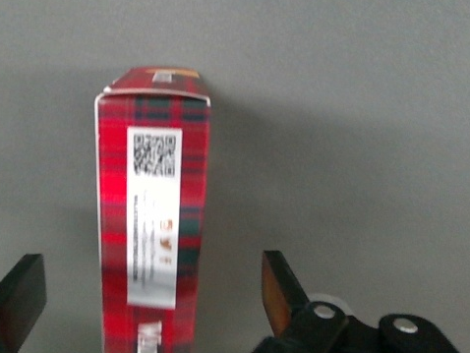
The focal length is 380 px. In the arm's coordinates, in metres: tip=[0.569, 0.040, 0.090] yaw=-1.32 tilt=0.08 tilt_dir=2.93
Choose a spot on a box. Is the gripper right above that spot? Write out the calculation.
Box: at (153, 216)
Spot straight below the gripper: (150, 255)
Error right in the picture ≈ 0.003 m
Error up in the picture ≈ 0.024 m
Picture right, in the arm's axes = (cos(yaw), sin(yaw)) = (cos(-1.32), sin(-1.32)) = (0.248, -0.969)
Picture up, in the arm's axes = (-sin(yaw), cos(yaw)) = (0.969, 0.248)
Move = error right × picture right + error up × picture up = 0.003 × (0.248, -0.969) + 0.024 × (0.969, 0.248) = (0.024, 0.003) m
New position = tip + move = (0.569, 0.040) + (0.024, 0.003) = (0.593, 0.043) m
Length of the move = √(0.024² + 0.003²) = 0.024 m
Lined up (within 0.02 m)? 0.024 ≥ 0.02, so no
